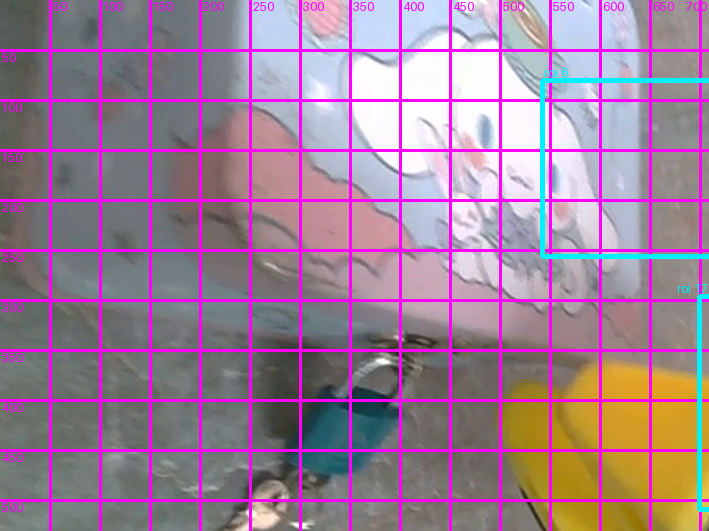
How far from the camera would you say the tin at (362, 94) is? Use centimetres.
Around 13.6 centimeters.

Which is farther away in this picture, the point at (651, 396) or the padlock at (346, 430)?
The padlock at (346, 430), by depth.

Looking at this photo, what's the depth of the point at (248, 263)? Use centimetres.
11.5 centimeters or so.

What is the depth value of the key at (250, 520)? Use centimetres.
It's 20.0 centimeters away.

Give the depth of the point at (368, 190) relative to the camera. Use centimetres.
Roughly 13.5 centimeters from the viewpoint.

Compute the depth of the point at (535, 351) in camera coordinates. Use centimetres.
Maybe 18.9 centimeters.

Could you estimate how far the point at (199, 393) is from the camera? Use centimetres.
Somewhere near 19.3 centimeters.

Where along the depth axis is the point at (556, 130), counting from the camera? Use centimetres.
Looks like 19.7 centimeters.

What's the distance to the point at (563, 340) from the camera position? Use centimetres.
Approximately 19.1 centimeters.

